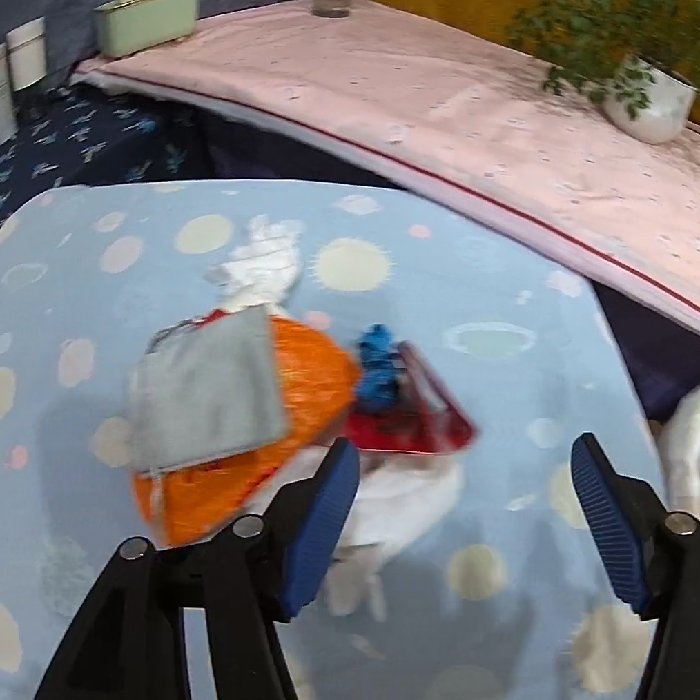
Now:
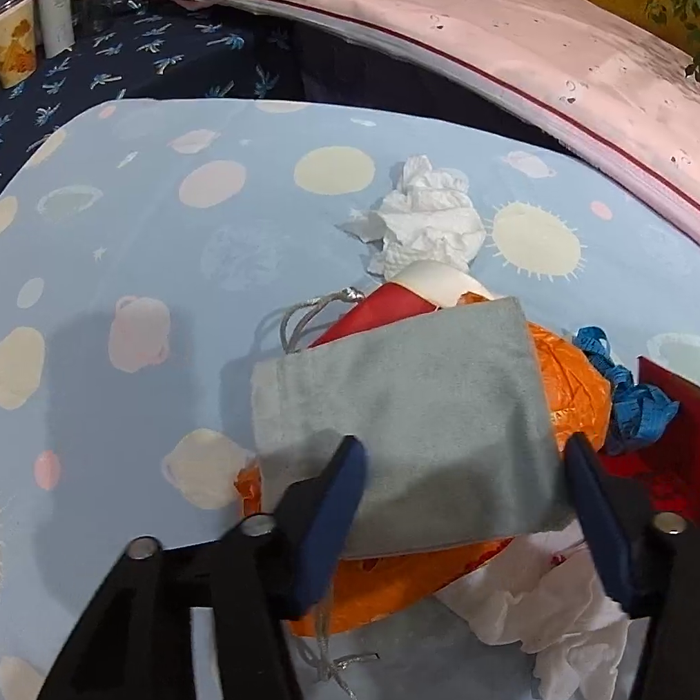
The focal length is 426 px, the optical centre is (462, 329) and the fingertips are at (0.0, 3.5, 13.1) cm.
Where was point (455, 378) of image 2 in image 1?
[225, 355]
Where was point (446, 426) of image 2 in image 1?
[219, 385]
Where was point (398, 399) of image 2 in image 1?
[197, 372]
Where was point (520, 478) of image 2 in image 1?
[256, 411]
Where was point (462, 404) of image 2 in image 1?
[228, 370]
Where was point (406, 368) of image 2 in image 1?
[201, 353]
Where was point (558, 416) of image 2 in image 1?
[295, 375]
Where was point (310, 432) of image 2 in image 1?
[154, 399]
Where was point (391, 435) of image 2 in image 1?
[192, 394]
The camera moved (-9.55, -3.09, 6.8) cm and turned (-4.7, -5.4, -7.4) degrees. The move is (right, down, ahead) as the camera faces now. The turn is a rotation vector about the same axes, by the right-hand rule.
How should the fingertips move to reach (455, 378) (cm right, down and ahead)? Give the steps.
Match in image 1: (225, 355)
Lens distortion: too large to triangulate
Depth by eye ~ 12.5 cm
Right of the camera = (x - centre x) * depth / focal length = (455 - 462) * 12.5 / 426 = -0.2 cm
Down from the camera = (y - centre y) * depth / focal length = (378 - 329) * 12.5 / 426 = 1.4 cm
From the fingertips = (right, down, depth) - fingertips = (-0.2, 1.4, 12.5) - (0.0, 3.5, 13.1) = (-0.2, -2.1, -0.6) cm
Would closing now pinch that exact spot? no
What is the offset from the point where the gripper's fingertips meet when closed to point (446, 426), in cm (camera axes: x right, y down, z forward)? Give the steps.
Match in image 1: (219, 385)
Lens distortion: too large to triangulate
Depth by eye ~ 12.0 cm
Right of the camera = (x - centre x) * depth / focal length = (446 - 462) * 12.0 / 426 = -0.5 cm
Down from the camera = (y - centre y) * depth / focal length = (426 - 329) * 12.0 / 426 = 2.7 cm
From the fingertips = (right, down, depth) - fingertips = (-0.5, 2.7, 12.0) - (0.0, 3.5, 13.1) = (-0.5, -0.8, -1.1) cm
Would closing now pinch that exact spot? yes
